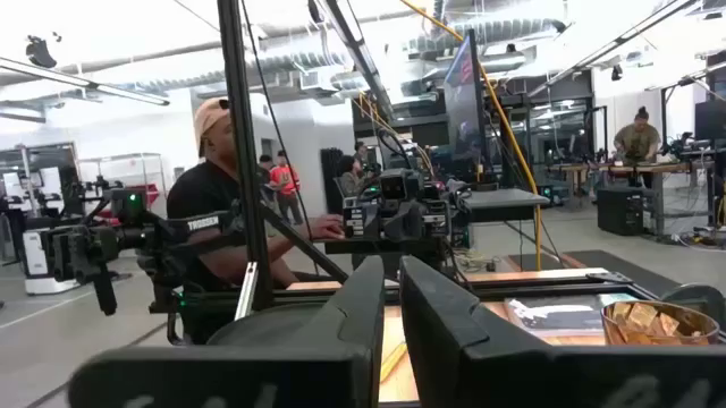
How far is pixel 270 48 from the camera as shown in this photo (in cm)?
452.0

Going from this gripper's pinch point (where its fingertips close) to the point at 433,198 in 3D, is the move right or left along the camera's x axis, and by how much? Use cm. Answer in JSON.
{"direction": "right", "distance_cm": 11.5}

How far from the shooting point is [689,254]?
3434mm

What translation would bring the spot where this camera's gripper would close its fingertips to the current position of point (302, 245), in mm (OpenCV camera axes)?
(-133, 63, 668)

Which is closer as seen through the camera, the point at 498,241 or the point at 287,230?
the point at 287,230

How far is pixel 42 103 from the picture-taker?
4.625m

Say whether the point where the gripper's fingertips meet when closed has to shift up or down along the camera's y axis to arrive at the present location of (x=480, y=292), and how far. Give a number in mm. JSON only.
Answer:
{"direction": "down", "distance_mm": 152}

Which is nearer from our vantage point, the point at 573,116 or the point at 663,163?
the point at 663,163

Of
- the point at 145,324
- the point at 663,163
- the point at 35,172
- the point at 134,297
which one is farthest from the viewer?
the point at 35,172

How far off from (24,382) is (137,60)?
11.838ft

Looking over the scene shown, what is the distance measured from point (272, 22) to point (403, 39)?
155.0 centimetres

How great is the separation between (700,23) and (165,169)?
682.6 centimetres

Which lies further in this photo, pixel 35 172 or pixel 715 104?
pixel 35 172

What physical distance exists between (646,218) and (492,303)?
15.362 feet

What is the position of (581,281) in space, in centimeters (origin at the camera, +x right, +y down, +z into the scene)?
(44.7, 15.2, 74.2)

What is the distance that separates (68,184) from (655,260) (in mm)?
6330

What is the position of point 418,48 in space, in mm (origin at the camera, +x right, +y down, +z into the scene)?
(726, -2005, 4653)

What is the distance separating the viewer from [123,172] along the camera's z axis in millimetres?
4649

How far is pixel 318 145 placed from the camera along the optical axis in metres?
5.204

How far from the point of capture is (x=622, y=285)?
2.264 feet

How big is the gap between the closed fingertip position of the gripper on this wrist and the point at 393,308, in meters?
0.650

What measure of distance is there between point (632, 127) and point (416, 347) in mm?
5479

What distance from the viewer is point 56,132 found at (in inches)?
181.61

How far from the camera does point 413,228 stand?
580 millimetres

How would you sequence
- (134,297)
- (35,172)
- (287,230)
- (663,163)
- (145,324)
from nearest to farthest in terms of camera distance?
1. (287,230)
2. (145,324)
3. (134,297)
4. (663,163)
5. (35,172)

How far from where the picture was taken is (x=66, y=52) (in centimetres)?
413.9

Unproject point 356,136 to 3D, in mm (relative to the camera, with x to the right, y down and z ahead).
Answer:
(-56, -994, 5248)
